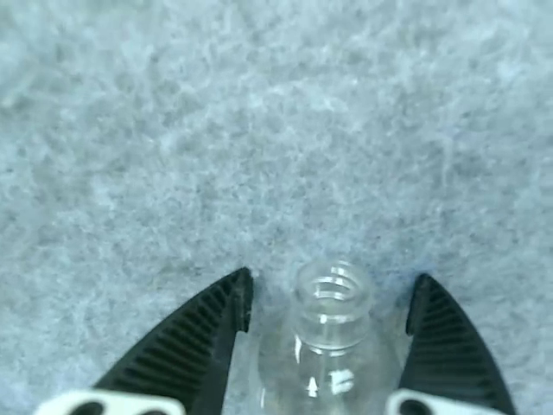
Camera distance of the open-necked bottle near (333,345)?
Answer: Roughly 0.118 m from the viewpoint.
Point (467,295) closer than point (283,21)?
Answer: No
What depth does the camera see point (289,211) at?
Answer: Depth: 0.105 m.
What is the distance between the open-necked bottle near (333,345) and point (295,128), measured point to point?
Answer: Somewhere around 0.067 m.
